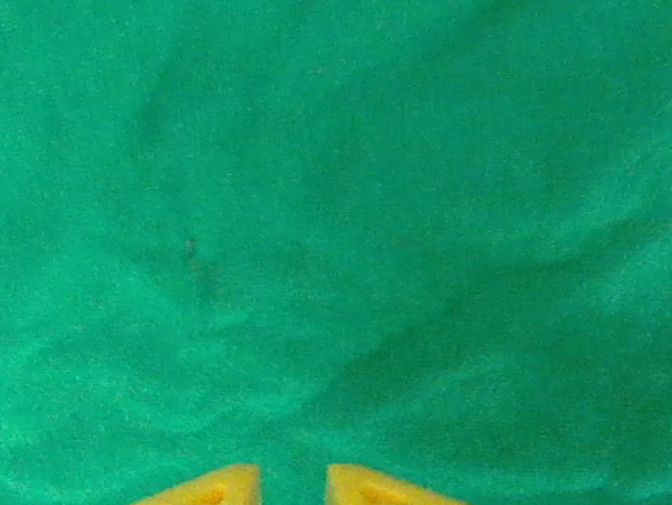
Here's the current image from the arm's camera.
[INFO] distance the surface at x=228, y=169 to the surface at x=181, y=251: 0.018 m
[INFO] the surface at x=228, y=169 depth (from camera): 0.093 m
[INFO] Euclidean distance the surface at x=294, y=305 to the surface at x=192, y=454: 0.042 m
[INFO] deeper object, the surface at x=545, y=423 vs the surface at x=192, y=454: the surface at x=192, y=454
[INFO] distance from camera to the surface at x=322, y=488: 0.111 m
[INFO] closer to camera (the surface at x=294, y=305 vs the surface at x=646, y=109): the surface at x=646, y=109
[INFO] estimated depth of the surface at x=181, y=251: 0.101 m
